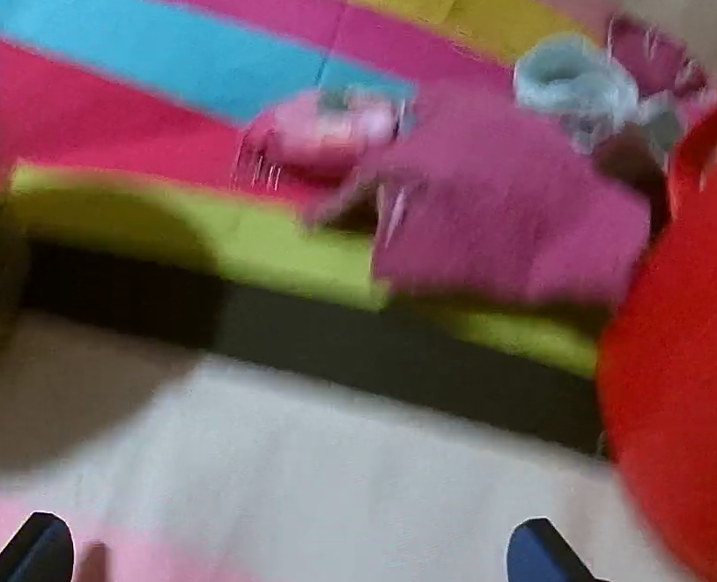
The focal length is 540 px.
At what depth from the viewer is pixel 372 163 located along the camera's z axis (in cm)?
19.5

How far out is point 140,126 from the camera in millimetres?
244

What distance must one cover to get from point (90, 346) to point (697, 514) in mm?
187

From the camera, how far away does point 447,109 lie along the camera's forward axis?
21.6 centimetres

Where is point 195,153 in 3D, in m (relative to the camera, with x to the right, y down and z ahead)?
(-0.074, -0.065, 0.240)

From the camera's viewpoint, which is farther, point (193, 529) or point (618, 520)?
point (618, 520)

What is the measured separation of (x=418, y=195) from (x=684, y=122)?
13.5 centimetres

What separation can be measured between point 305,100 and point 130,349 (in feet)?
0.512

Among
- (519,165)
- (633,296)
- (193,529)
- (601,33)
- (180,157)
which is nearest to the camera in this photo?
(193,529)

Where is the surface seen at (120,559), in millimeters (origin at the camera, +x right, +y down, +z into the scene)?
(-55, 62, 107)

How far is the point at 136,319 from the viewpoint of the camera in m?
0.162

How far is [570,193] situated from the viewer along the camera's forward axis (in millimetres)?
195

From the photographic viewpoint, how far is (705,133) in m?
0.191

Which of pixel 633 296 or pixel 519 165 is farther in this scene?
pixel 519 165

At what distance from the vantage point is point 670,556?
135 mm

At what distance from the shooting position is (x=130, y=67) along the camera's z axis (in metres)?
0.249

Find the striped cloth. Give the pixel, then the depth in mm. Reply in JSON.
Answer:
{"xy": [262, 459], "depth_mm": 136}

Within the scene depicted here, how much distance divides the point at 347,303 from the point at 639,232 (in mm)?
117
